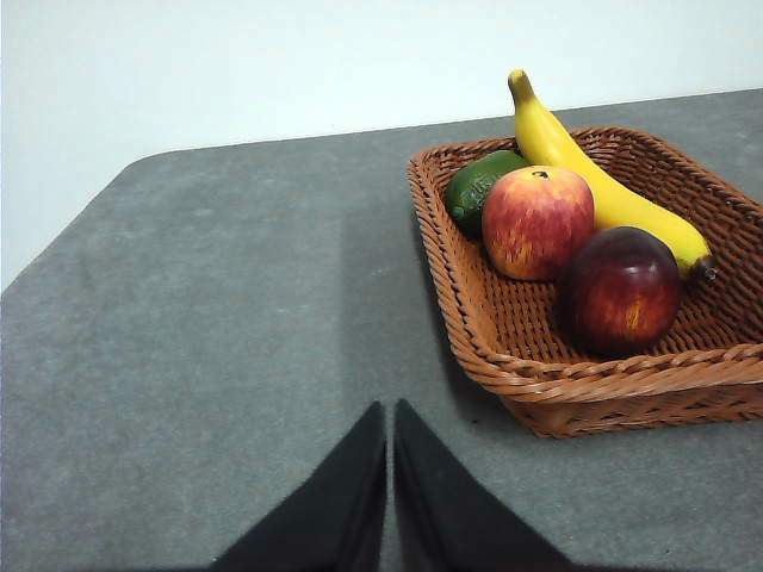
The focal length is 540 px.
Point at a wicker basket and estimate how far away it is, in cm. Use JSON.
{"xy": [700, 375], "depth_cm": 20.7}
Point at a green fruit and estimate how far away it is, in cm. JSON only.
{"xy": [470, 185], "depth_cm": 39.1}
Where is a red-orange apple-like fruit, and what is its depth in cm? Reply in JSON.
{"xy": [539, 205], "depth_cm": 32.1}
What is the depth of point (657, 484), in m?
0.24
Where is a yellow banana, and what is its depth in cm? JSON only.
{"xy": [544, 142], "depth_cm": 39.9}
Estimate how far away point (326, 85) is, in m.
0.68
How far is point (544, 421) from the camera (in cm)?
24.5
